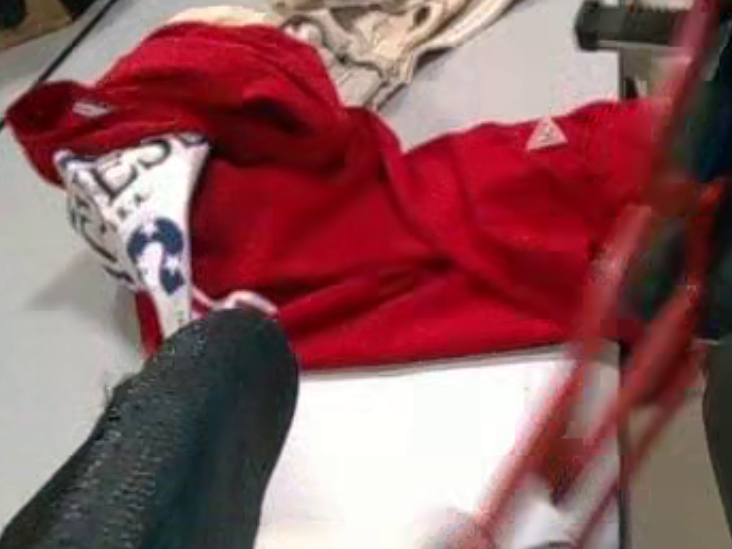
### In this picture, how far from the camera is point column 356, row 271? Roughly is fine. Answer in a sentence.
Judging by eye, point column 356, row 271 is 49 centimeters from the camera.

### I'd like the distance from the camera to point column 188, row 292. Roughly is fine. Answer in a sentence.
The distance between the camera and point column 188, row 292 comes out to 50 centimeters.

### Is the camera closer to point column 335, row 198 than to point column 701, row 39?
no

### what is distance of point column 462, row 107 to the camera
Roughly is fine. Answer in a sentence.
Relative to the camera, point column 462, row 107 sits at a depth of 62 centimeters.

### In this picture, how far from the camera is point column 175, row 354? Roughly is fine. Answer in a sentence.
The estimated depth of point column 175, row 354 from the camera is 9 centimeters.

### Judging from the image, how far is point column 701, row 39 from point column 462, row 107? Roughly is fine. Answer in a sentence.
As the crow flies, point column 701, row 39 to point column 462, row 107 is 43 centimeters.

